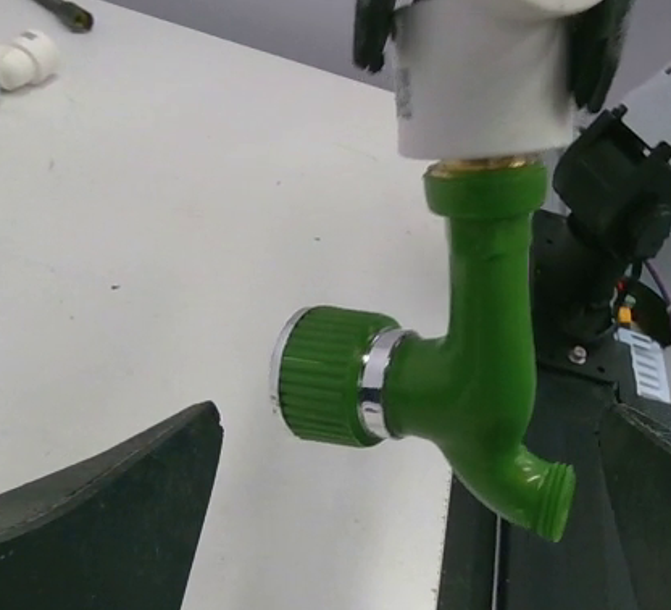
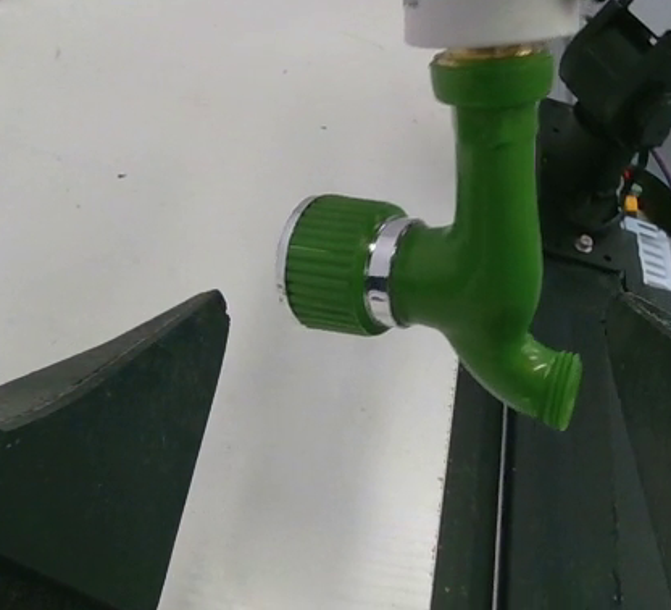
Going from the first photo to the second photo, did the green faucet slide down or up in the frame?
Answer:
up
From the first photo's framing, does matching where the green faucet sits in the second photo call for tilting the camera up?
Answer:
no
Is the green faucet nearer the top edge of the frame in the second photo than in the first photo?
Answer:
yes
